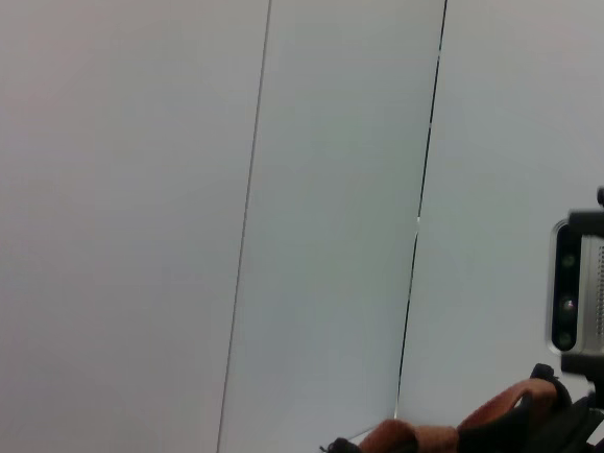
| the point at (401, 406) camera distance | 89.1 cm |
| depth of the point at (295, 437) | 69.4 cm |
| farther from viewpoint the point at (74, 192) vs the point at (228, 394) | the point at (228, 394) |
